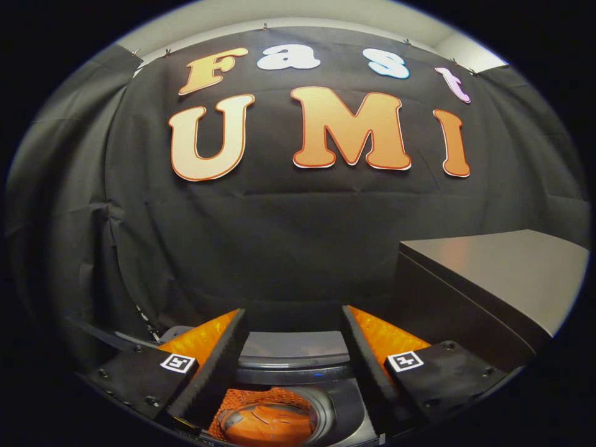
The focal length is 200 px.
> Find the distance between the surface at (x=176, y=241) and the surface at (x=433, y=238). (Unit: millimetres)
891 millimetres.
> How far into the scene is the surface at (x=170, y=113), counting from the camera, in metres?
0.542 metres.
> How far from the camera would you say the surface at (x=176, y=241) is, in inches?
24.9 inches.
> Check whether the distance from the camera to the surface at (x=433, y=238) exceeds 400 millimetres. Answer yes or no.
Yes.
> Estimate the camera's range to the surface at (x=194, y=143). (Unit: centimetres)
55.4 centimetres.
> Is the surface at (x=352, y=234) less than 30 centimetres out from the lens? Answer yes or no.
No.
